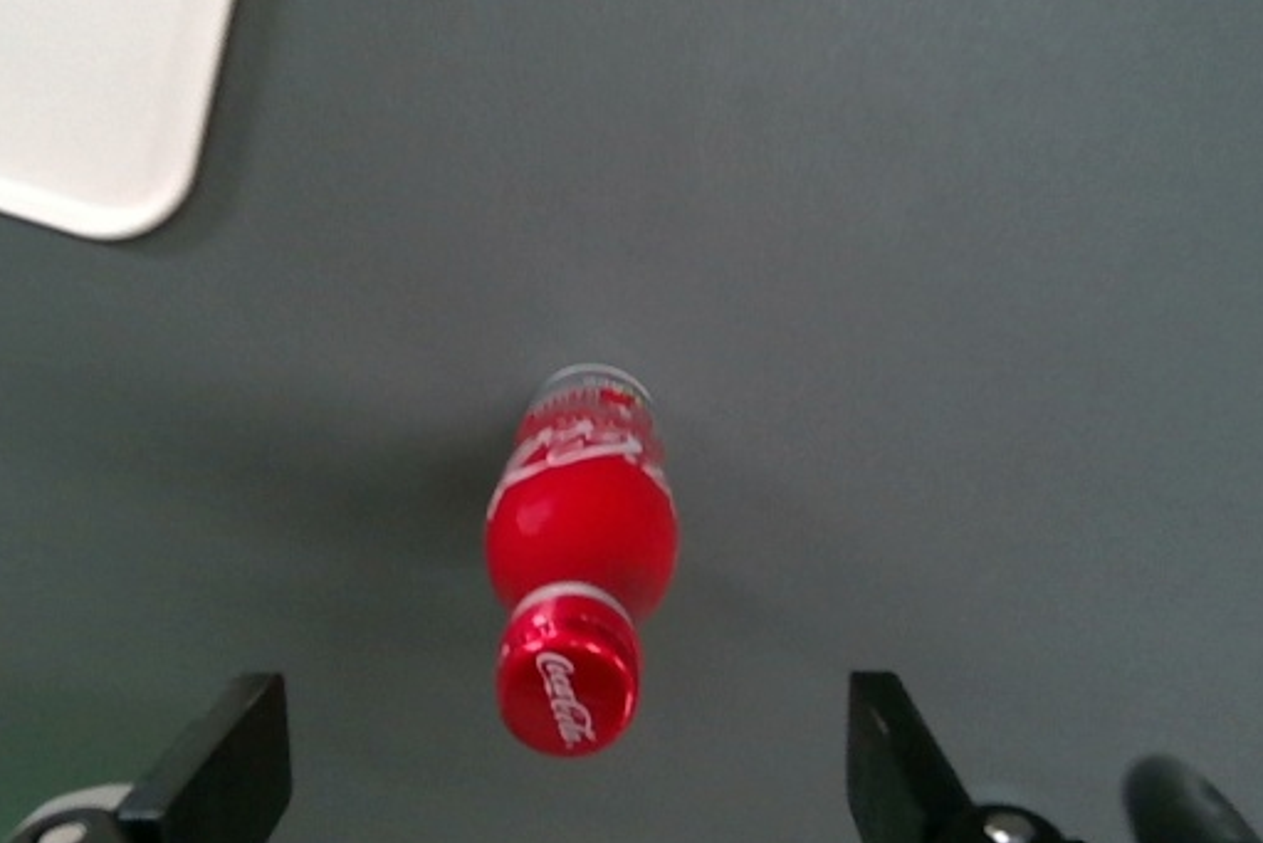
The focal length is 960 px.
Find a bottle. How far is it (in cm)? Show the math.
Pixel: (582, 522)
Endpoints: (488, 559), (673, 559)
Size in the image = 673 − 488 = 185 px
Real size ≈ 4.7 cm
Distance = focal length × real size / size in the image = 960 × 4.7 / 185 = 24.4 cm
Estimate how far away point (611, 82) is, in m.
0.332
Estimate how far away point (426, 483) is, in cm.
36.5
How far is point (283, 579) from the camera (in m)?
0.373
